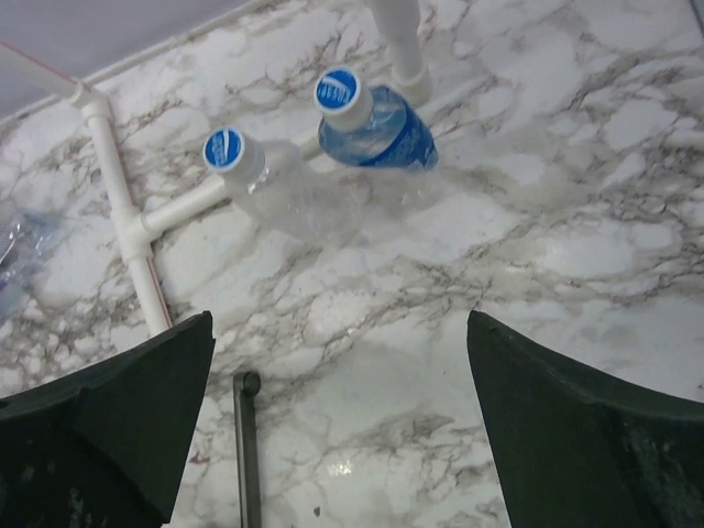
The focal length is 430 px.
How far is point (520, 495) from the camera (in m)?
0.102
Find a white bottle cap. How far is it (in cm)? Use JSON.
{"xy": [343, 98], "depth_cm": 24.4}
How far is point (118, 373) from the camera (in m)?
0.093
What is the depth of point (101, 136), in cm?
52.8
